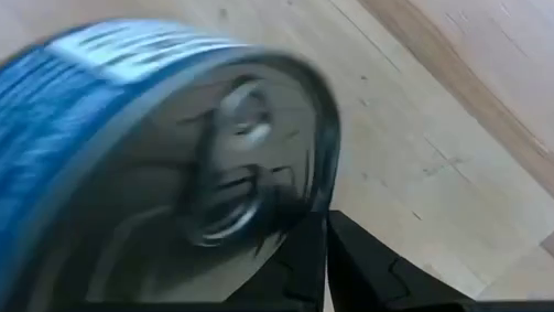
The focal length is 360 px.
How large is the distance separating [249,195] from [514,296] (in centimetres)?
9.6

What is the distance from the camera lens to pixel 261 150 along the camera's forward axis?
0.406ft

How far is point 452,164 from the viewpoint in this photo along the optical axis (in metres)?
0.114

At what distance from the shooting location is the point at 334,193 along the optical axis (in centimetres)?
12.1

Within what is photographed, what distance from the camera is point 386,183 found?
0.118 metres

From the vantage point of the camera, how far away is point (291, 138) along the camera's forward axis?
123 mm

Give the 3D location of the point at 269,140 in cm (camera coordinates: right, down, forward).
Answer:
(-0.2, -0.5, 12.4)

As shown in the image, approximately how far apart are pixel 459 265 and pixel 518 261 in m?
0.019

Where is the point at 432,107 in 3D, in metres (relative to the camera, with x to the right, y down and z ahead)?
(0.051, -0.016, 0.115)

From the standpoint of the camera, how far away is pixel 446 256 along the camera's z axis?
0.379 ft

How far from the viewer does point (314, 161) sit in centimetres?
12.4

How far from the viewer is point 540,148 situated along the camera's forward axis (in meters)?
0.110

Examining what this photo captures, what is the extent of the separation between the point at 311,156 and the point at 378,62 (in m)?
0.038

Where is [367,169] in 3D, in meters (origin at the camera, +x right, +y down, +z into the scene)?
(0.030, 0.004, 0.119)

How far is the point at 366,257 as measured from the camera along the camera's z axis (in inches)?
2.83

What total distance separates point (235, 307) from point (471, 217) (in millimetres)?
105

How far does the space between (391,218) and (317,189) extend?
0.027 meters
